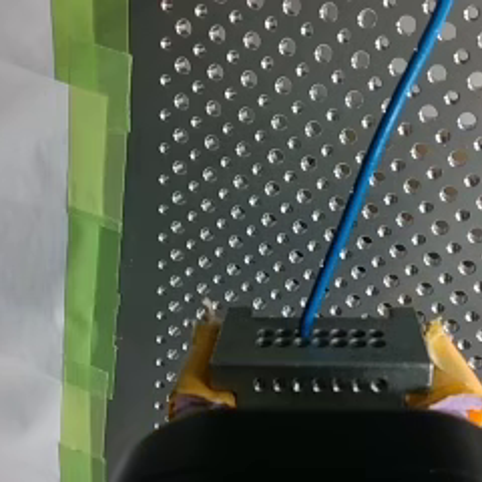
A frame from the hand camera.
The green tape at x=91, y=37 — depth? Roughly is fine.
35 cm
